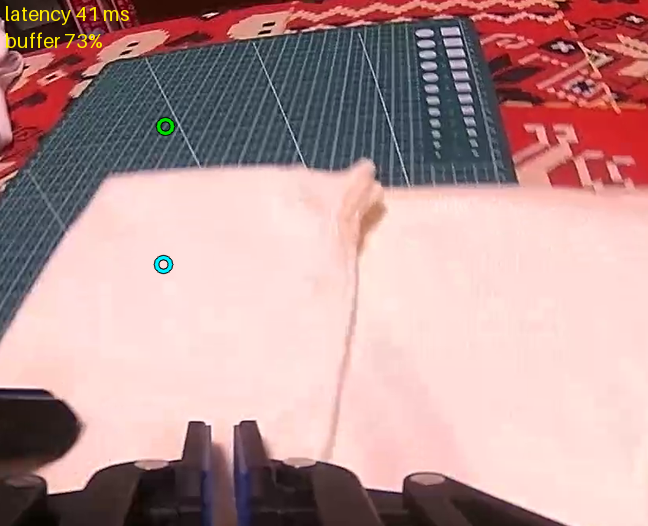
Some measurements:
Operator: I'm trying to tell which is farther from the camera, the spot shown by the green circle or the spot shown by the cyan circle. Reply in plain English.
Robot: The spot shown by the green circle, by depth.
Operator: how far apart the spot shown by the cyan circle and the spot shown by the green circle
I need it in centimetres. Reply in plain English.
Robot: ~16.8 cm
